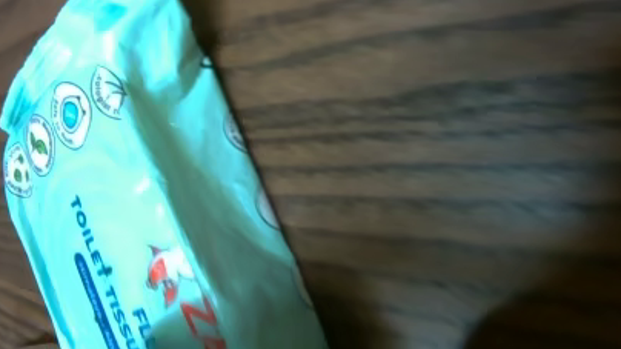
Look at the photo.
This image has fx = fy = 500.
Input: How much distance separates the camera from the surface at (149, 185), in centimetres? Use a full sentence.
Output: The distance from the camera to the surface at (149, 185) comes out to 9.3cm.
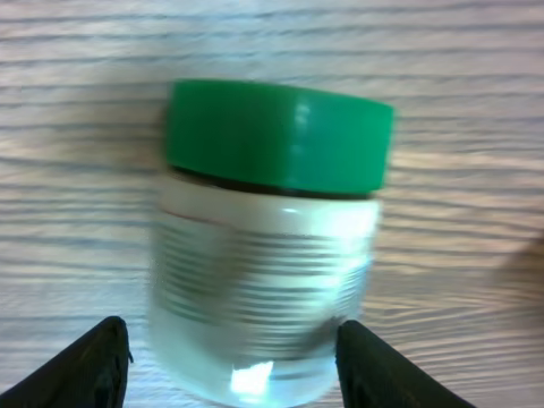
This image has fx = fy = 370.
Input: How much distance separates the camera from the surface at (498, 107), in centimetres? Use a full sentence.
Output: The distance from the camera to the surface at (498, 107) comes out to 16.2cm.
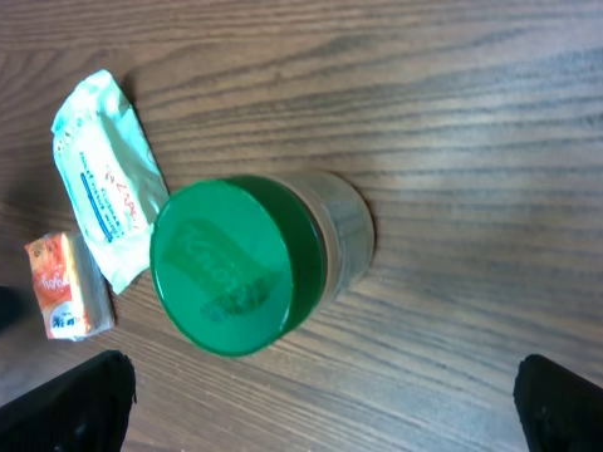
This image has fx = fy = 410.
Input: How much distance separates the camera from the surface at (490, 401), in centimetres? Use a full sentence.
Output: The distance from the camera to the surface at (490, 401) comes out to 18.6cm.
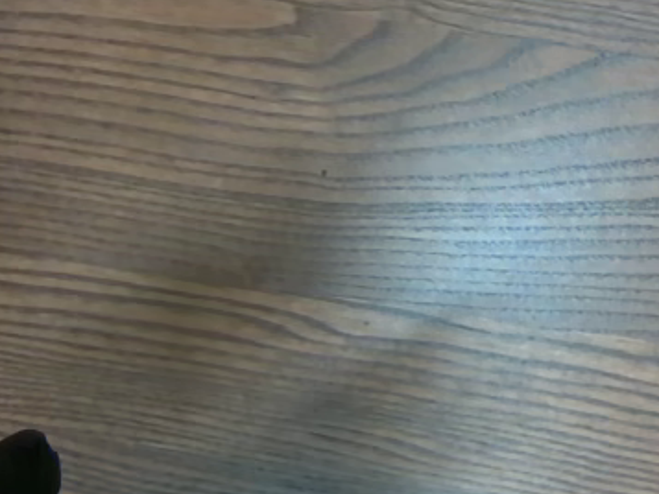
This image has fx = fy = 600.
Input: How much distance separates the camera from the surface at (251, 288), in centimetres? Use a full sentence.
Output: The distance from the camera to the surface at (251, 288) comes out to 25.3cm.
